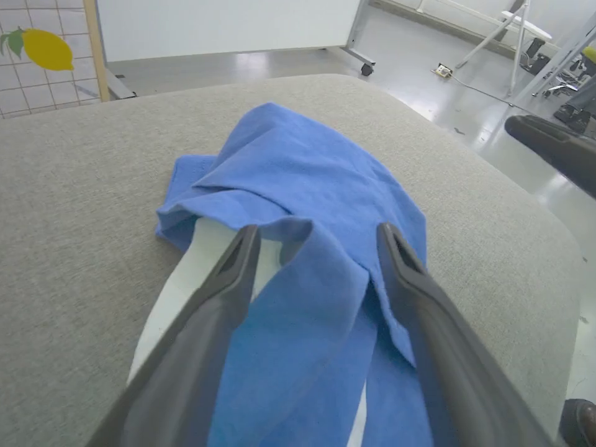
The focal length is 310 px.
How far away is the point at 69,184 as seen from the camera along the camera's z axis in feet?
0.712

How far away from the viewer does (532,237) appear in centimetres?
34.0

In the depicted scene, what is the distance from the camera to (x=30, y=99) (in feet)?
2.143

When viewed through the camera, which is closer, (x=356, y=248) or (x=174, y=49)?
(x=356, y=248)

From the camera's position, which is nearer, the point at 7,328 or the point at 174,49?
the point at 7,328

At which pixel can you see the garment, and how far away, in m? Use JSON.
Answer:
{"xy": [295, 168], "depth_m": 0.175}

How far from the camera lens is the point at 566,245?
0.352 metres

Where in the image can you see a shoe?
[593,428]

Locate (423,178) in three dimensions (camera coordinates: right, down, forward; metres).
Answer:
(0.148, -0.054, 0.357)

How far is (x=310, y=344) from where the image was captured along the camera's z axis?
0.122 m

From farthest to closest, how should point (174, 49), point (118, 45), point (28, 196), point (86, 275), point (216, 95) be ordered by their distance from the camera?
point (174, 49) → point (118, 45) → point (216, 95) → point (28, 196) → point (86, 275)

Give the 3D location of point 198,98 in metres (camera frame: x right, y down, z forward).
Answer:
(-0.116, -0.146, 0.351)

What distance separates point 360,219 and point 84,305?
0.519 ft

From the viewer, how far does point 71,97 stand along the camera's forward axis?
707 mm

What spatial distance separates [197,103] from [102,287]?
0.779 feet

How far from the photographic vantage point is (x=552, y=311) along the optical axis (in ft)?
0.895

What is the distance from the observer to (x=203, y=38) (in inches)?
39.90

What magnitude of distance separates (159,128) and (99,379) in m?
0.223

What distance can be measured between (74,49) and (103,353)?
765mm
